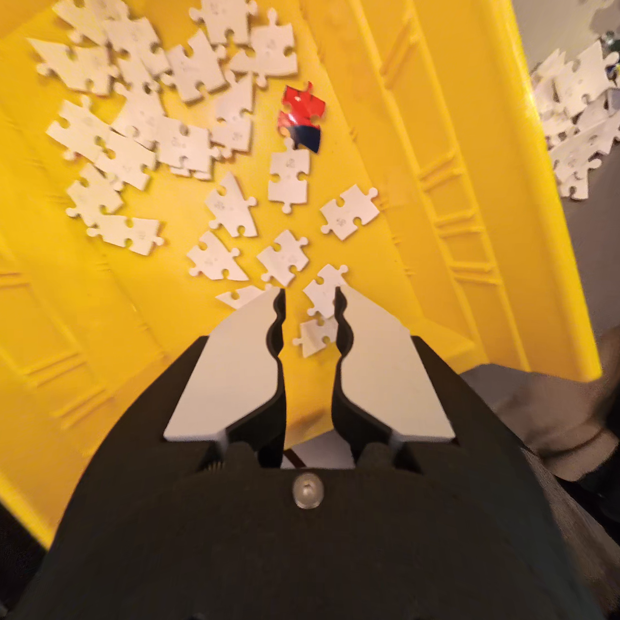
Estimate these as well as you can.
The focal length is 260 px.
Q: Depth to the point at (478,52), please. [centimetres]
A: 7.6 centimeters.
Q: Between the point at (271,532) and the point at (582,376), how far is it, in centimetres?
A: 11.7 centimeters.
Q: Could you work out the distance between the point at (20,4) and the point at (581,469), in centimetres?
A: 53.8 centimeters.
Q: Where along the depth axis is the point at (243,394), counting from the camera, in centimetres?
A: 7.2 centimeters.
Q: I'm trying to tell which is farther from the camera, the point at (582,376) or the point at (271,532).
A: The point at (582,376).
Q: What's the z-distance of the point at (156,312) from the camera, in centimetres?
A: 18.4 centimeters.
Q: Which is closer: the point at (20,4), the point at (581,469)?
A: The point at (20,4).
